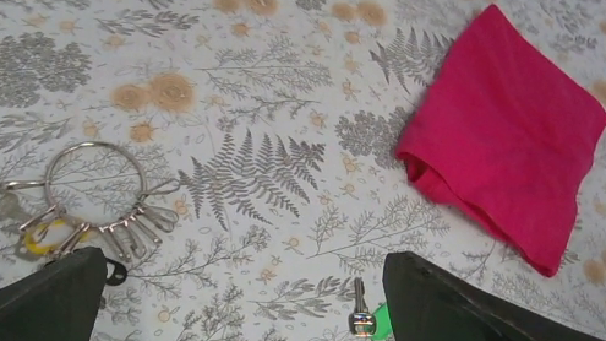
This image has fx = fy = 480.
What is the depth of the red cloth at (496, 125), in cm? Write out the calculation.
Physical size ≈ 20.9 cm
Endpoints: (433, 83), (580, 181)
Size in the image = √((580 - 433)² + (181 - 83)²) = 177 px
Depth = focal length · physical size / size in the image = 480 · 20.9 / 177 = 56.7 cm
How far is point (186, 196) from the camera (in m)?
0.427
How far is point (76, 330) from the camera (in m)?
0.126
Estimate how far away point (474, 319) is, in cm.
9.3
